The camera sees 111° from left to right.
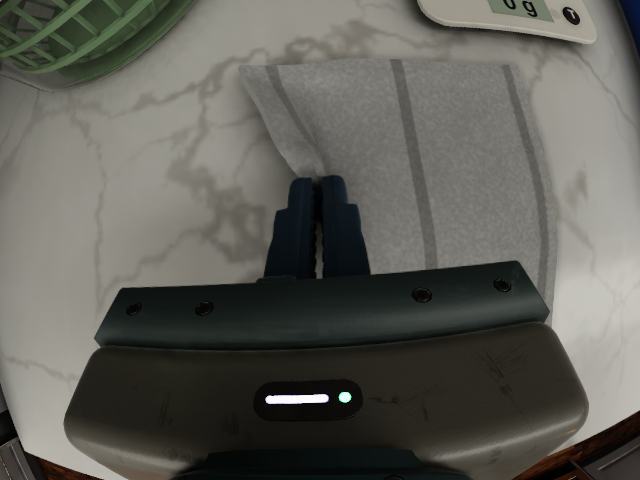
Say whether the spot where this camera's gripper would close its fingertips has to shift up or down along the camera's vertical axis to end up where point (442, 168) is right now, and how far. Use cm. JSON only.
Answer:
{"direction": "up", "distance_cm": 2.1}

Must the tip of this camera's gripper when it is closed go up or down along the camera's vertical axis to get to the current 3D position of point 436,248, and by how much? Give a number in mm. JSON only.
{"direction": "down", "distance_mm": 28}

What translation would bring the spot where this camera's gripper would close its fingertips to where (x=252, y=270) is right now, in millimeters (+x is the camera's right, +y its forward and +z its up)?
(-41, 36, -41)

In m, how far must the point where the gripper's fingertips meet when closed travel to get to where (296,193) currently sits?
0.02

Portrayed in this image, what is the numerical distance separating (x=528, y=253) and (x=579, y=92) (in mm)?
146

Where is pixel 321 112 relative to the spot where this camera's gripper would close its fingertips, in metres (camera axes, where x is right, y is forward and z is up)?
(0.002, 0.031, 0.056)

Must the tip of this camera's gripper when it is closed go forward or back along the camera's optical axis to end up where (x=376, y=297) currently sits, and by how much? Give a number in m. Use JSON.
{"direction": "back", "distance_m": 0.090}

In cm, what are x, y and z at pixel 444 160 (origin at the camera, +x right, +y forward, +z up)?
(7.7, 18.9, 4.9)

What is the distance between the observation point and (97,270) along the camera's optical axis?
0.20m

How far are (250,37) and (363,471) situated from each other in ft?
0.81

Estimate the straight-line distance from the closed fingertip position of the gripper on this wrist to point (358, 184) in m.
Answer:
0.04

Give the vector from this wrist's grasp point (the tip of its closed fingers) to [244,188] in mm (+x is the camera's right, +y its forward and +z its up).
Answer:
(-46, 37, 9)

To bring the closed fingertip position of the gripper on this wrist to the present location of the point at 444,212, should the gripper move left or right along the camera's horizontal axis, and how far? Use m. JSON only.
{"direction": "right", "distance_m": 0.076}

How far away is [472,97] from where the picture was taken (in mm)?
189

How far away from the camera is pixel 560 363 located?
0.163 feet

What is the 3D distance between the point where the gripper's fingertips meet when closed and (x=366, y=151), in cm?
5.1

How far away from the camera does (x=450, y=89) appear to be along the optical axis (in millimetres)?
190

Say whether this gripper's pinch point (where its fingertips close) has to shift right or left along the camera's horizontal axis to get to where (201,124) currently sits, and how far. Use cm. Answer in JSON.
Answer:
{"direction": "left", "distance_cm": 7.8}

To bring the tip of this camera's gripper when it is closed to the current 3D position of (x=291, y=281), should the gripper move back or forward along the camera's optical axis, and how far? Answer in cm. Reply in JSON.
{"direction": "back", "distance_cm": 8.3}

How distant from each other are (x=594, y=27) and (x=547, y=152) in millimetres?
141
